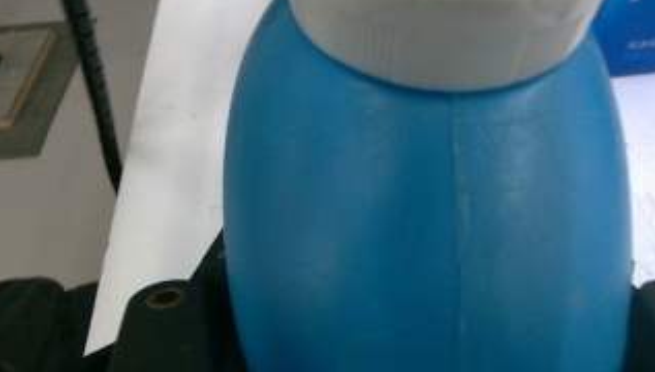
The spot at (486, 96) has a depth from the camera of 6 cm.
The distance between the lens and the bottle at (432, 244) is 6 cm.
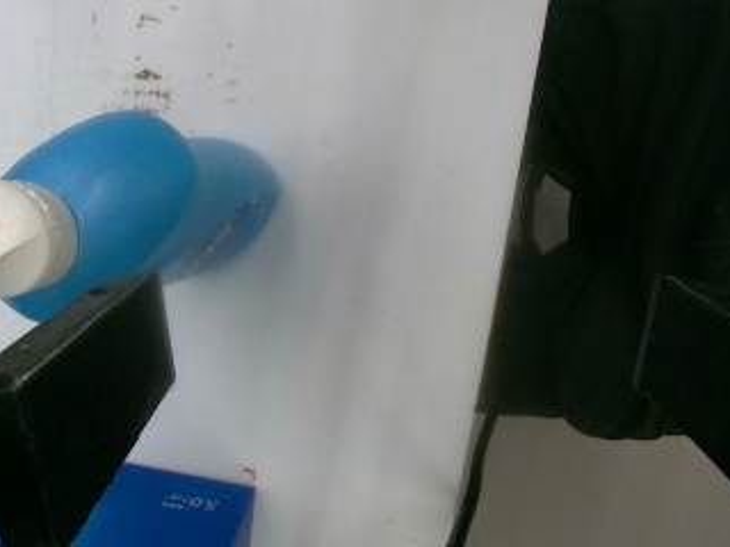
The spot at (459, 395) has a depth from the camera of 33 cm.
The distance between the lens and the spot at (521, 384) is 46 cm.
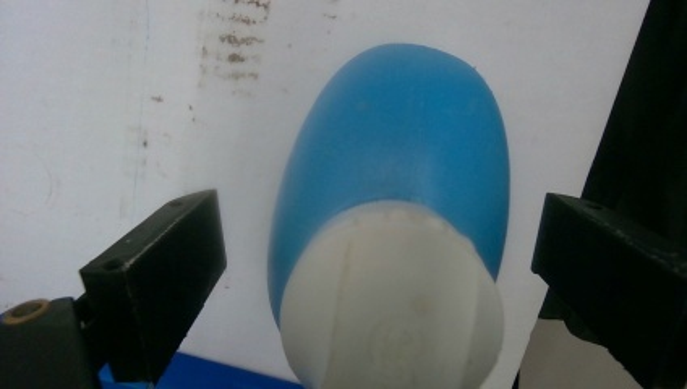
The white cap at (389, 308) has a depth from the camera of 5 cm.
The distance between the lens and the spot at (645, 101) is 33 cm.
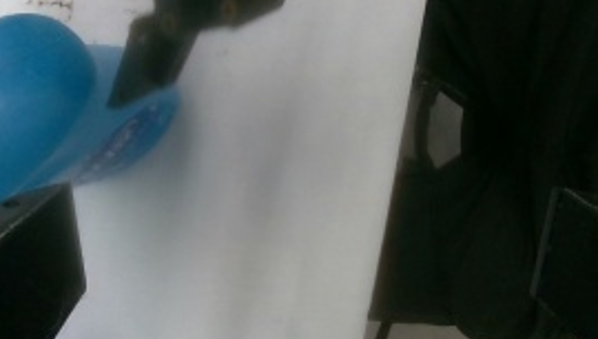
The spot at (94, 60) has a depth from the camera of 18 cm.
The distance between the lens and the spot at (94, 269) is 32 cm.
